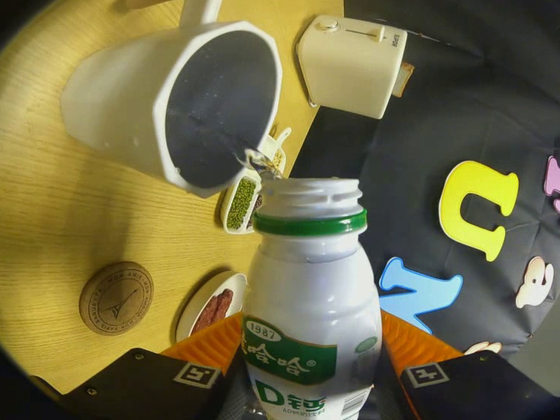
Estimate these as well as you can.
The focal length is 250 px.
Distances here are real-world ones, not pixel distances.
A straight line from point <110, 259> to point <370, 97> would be 463 millimetres long.
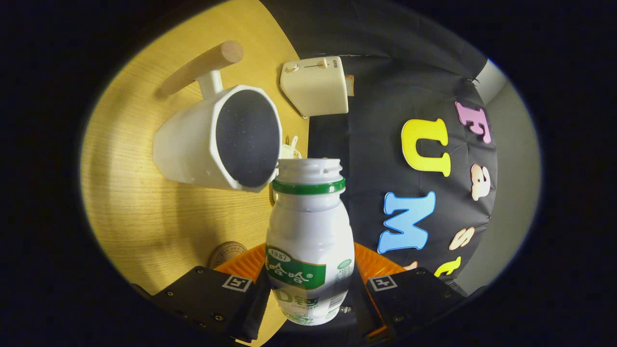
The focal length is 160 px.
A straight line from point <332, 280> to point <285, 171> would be 76 millimetres long.
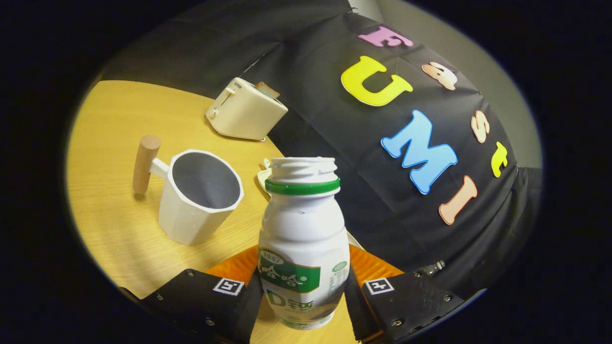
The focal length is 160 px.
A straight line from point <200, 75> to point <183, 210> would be 768 millimetres long.
